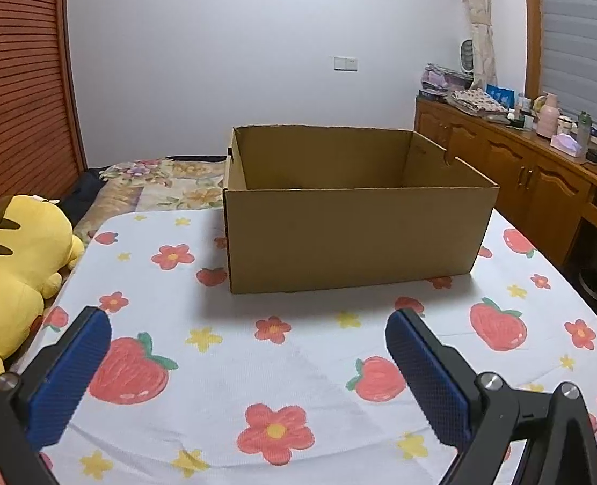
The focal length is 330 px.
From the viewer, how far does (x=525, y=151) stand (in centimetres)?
129.1

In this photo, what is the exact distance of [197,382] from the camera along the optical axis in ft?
0.812

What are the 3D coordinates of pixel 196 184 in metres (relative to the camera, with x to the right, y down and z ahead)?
(-0.398, -0.227, 1.235)

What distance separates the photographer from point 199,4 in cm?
156.2

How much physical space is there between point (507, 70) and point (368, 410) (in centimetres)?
229.8

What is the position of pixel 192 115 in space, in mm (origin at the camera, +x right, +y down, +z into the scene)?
(-676, -825, 1953)

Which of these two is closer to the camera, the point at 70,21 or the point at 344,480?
the point at 344,480

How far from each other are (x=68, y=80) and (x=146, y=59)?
0.972 meters

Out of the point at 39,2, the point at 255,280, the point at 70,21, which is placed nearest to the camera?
the point at 255,280

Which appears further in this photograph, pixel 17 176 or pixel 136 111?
pixel 136 111

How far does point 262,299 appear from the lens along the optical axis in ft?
1.117

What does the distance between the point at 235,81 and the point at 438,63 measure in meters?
1.529

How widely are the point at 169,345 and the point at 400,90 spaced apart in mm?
2376

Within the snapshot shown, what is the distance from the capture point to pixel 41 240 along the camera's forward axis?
1.631 feet

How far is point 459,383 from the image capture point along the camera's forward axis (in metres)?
0.073

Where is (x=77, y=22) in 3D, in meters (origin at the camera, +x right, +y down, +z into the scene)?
(-1.364, -1.402, 1.394)

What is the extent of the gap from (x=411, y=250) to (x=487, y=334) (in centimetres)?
13.0

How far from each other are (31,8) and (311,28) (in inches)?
66.04

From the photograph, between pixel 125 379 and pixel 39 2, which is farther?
pixel 39 2

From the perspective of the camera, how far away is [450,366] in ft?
0.261

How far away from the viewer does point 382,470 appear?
19.1cm

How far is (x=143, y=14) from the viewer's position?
1.508m

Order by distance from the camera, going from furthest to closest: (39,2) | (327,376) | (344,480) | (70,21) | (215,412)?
(70,21), (39,2), (327,376), (215,412), (344,480)
